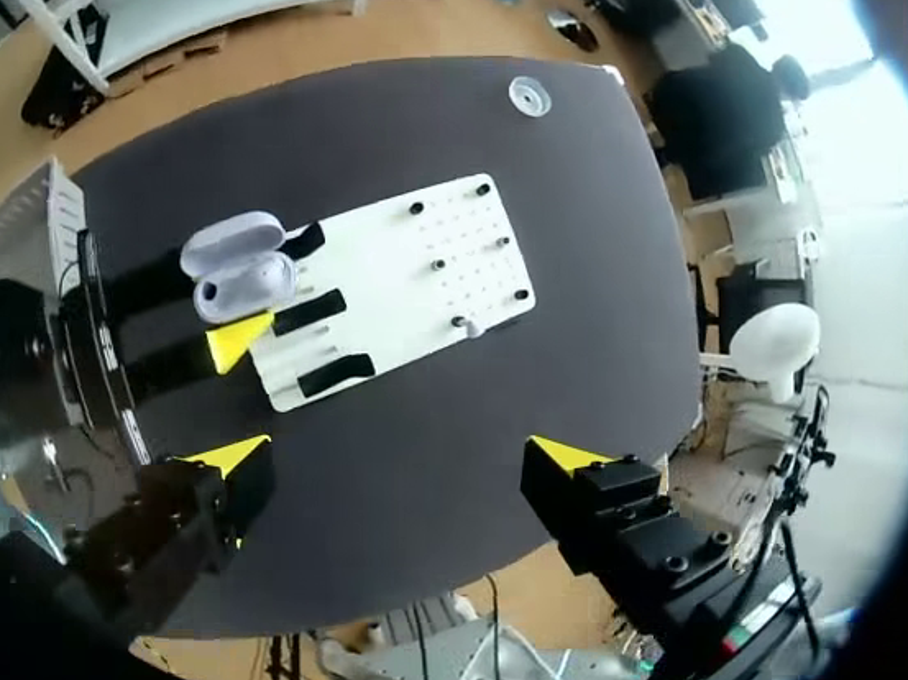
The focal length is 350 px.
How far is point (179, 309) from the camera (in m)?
0.284
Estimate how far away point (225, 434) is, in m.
0.297
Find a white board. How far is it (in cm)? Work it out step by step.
Position in the image: (381, 250)
Opposite edges: (349, 212), (411, 360)
Size in pixels = √((411 - 349)² + (360 - 212)²) = 160 px
Actual size ≈ 15.6 cm
Distance from the camera = focal length × actual size / size in pixels = 350 × 15.6 / 160 = 34.1 cm
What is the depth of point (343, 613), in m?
0.325
